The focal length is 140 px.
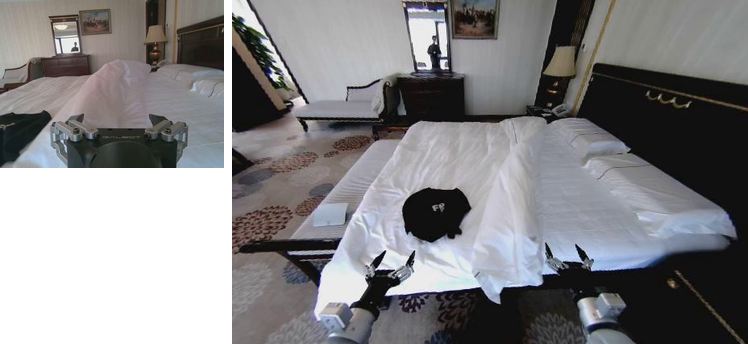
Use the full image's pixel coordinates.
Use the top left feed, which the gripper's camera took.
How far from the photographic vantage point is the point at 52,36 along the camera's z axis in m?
3.565

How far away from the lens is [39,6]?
11.120 ft

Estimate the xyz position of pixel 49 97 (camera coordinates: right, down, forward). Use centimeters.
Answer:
(-44.8, 9.3, 100.7)

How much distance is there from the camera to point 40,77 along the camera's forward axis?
3528 millimetres

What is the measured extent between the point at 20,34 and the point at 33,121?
3.813 meters

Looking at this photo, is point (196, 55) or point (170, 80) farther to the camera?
point (196, 55)

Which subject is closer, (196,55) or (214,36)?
(214,36)

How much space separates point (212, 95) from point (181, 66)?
0.876m

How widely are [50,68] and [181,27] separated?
2.862 meters

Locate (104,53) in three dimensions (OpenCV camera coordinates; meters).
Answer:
(-0.154, -0.885, 3.776)

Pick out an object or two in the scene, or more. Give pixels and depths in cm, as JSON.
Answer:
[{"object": "clothes", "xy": [19, 133], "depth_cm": 51.7}]

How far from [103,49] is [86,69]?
80.6 cm

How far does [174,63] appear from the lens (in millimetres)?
2314

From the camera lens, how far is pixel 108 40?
370.1cm

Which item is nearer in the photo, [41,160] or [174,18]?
[41,160]

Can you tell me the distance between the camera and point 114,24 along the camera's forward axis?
3.615 m

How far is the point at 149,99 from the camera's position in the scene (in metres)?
0.985

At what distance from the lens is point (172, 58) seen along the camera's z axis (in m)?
2.387
